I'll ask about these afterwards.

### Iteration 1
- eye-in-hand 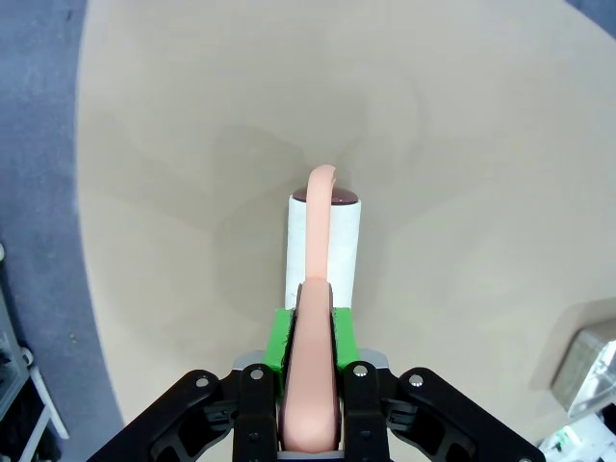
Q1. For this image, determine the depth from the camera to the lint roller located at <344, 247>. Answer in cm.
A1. 19.7 cm

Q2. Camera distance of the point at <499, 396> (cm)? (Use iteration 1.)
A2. 34.8 cm

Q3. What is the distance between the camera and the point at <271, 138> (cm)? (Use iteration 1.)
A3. 22.1 cm


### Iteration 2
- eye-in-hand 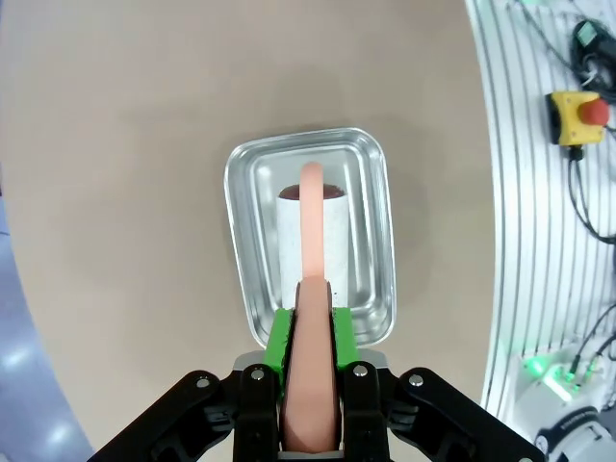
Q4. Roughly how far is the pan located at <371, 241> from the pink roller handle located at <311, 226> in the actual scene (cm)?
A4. 16.6 cm

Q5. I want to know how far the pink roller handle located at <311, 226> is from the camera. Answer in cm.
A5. 16.8 cm


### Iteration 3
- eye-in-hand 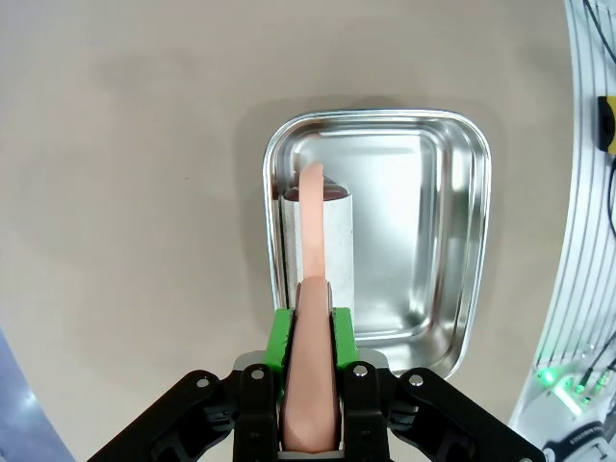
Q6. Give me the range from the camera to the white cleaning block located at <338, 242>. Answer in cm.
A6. 20.4 cm

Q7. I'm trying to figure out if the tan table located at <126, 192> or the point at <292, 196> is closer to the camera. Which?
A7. the point at <292, 196>

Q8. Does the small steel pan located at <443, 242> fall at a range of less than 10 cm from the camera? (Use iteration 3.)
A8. no

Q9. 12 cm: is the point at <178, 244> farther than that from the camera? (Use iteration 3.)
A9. yes

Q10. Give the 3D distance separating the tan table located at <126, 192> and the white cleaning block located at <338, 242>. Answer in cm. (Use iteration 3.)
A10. 16.3 cm

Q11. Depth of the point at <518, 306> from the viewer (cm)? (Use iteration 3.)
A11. 26.8 cm

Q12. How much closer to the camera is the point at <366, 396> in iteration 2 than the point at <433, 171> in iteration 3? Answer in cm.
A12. 13.8 cm

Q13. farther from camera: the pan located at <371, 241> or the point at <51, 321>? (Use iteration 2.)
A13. the point at <51, 321>

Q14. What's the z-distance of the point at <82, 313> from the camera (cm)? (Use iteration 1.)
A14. 116.6 cm

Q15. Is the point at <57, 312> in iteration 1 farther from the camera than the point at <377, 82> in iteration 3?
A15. yes

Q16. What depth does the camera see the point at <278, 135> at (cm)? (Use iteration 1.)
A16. 22.2 cm

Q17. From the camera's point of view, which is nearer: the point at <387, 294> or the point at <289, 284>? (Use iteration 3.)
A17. the point at <289, 284>

